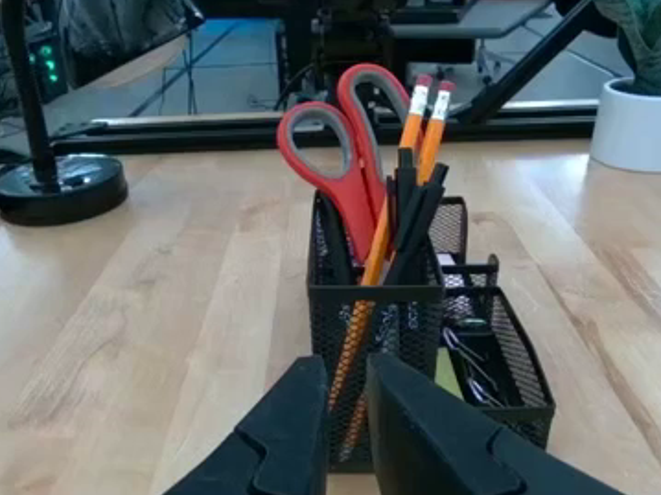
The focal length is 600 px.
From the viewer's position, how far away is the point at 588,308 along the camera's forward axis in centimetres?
39.7

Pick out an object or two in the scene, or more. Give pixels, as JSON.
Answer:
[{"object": "red-handled scissors", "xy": [339, 126]}]

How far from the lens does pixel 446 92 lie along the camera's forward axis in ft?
0.957

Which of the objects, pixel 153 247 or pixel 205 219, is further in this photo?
pixel 205 219

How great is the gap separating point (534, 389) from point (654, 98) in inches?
16.40

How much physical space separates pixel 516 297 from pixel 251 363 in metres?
0.185

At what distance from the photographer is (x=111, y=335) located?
0.380m

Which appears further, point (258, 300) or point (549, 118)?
point (549, 118)

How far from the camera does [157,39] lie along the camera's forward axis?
473 millimetres

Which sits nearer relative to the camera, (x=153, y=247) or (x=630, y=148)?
(x=153, y=247)

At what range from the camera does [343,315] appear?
9.67 inches

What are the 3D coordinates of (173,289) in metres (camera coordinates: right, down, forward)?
(-0.116, 0.031, 0.432)

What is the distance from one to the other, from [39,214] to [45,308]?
0.509 feet

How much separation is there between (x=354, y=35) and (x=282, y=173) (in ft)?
0.564

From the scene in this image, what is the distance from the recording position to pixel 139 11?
47.1 cm

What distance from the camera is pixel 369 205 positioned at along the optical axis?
0.282m

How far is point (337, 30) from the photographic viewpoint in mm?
655

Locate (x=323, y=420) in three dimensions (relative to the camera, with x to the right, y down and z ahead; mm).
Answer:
(-1, 23, 79)
